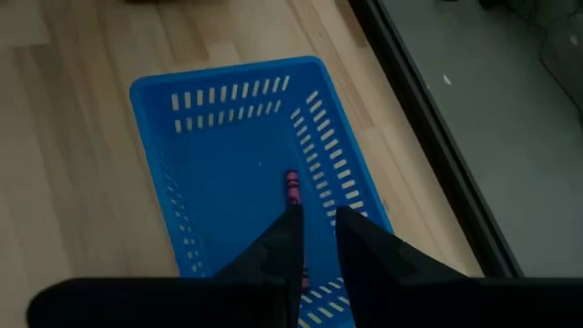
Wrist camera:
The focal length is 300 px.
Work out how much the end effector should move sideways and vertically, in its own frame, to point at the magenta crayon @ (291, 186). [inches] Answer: Go 0.5 inches left and 1.2 inches down.
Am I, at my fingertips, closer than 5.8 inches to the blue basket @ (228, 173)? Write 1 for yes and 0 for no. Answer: 1
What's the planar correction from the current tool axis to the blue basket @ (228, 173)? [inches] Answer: Go 2.2 inches left and 0.8 inches down.
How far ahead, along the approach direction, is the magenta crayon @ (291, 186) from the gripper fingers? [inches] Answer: 3.8 inches ahead.
